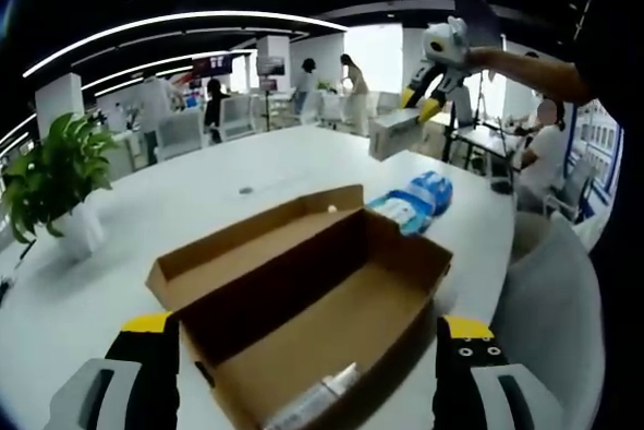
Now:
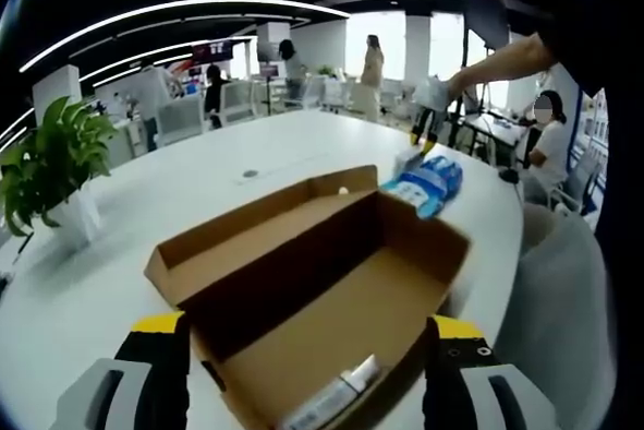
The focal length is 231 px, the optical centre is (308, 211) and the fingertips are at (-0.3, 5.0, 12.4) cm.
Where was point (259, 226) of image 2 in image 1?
[254, 241]
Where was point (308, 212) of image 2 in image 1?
[299, 228]
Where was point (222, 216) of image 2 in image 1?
[219, 232]
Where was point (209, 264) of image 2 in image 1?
[205, 276]
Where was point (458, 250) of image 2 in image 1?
[439, 265]
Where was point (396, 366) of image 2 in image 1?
[368, 374]
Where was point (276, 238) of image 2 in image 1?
[268, 253]
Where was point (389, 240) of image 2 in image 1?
[375, 255]
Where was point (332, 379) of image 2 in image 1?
[314, 384]
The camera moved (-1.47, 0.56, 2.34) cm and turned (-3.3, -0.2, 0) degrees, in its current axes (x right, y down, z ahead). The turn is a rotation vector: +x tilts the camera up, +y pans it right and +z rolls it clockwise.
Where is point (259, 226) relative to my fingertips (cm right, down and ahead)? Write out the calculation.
In image 1: (254, 241)
Lens distortion: small
Without the rotation = (254, 241) rotated by (3.3, 0.2, 0) degrees = (255, 228)
Parallax in x = 255 - 259 = -4 px, too small to triangulate
Depth by eye ≈ 37.2 cm
Right of the camera = (x - centre x) × depth / focal length = (259 - 308) × 37.2 / 231 = -7.9 cm
Down from the camera = (y - centre y) × depth / focal length = (226 - 211) × 37.2 / 231 = 2.4 cm
From the fingertips = (right, down, depth) - fingertips = (-7.9, 2.4, 37.2) - (-0.3, 5.0, 12.4) = (-7.6, -2.6, 24.8) cm
Would closing now pinch that exact spot? no
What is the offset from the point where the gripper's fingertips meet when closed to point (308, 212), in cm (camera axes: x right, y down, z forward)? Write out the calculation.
In image 1: (299, 228)
Lens distortion: small
Without the rotation = (299, 228) rotated by (3.3, 0.2, 0) degrees = (300, 215)
Parallax in x = 300 - 308 = -8 px, too small to triangulate
Depth by eye ≈ 32.9 cm
Right of the camera = (x - centre x) × depth / focal length = (308 - 308) × 32.9 / 231 = 0.0 cm
Down from the camera = (y - centre y) × depth / focal length = (212 - 211) × 32.9 / 231 = 0.1 cm
From the fingertips = (right, down, depth) - fingertips = (0.0, 0.1, 32.9) - (-0.3, 5.0, 12.4) = (0.3, -4.9, 20.5) cm
Would closing now pinch that exact spot? no
